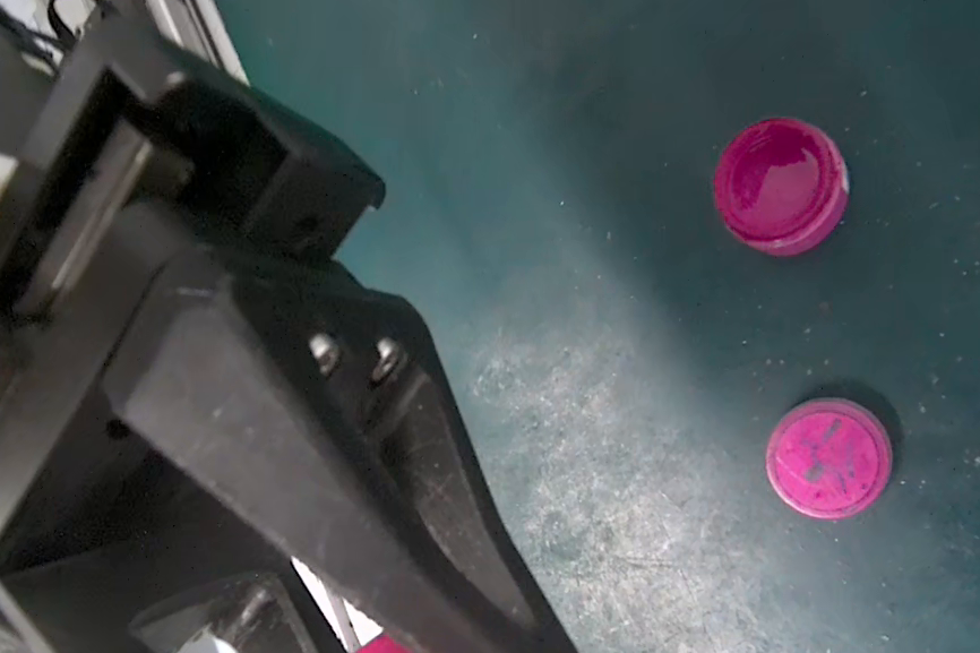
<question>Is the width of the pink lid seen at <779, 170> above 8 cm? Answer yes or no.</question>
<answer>no</answer>
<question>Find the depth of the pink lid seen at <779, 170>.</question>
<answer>0.210 m</answer>
